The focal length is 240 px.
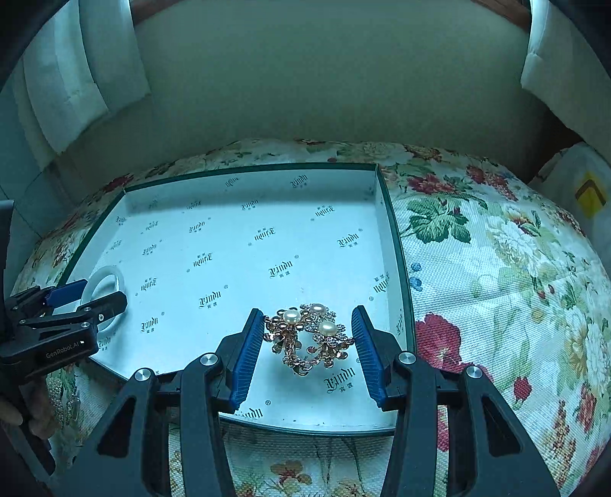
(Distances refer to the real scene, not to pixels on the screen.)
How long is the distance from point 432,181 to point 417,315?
0.214m

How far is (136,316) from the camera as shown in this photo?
6.11 inches

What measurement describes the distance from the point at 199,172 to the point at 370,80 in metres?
0.335

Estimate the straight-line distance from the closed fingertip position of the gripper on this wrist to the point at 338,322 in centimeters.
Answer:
2.5

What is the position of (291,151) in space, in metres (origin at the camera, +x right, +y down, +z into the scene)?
(-0.023, -0.150, 0.314)

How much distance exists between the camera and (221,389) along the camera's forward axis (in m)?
0.065

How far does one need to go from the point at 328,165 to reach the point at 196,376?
0.201m

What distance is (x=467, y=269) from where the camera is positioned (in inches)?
6.37

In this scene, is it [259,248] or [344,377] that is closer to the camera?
[344,377]

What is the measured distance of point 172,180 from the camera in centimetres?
23.2

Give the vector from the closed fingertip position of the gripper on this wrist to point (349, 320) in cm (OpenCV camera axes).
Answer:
(2.6, 0.5, 1.6)

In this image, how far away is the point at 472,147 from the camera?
384mm

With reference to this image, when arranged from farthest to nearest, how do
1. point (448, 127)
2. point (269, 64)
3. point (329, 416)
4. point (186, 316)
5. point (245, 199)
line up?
point (448, 127), point (269, 64), point (245, 199), point (186, 316), point (329, 416)

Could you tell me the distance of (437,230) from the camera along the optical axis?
0.192 meters

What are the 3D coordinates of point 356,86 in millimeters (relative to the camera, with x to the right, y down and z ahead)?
(87, -304, 335)

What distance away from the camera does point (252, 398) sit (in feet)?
0.383

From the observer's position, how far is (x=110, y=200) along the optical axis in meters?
0.344

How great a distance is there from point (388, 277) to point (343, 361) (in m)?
0.065

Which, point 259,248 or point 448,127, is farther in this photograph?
point 448,127

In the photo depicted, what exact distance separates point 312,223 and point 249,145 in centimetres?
22.6

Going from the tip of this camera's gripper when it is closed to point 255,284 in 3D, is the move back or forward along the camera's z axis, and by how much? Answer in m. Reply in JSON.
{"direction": "forward", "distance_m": 0.040}

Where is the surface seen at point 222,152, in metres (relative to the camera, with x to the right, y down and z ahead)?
(-0.140, -0.170, 0.339)

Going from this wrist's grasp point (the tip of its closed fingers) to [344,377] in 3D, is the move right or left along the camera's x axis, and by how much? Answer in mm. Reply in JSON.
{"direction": "right", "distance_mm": 20}

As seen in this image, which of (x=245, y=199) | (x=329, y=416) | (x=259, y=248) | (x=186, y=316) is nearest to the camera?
(x=329, y=416)

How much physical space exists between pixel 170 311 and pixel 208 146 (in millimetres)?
385

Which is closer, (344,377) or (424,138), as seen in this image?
(344,377)

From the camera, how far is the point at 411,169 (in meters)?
0.293
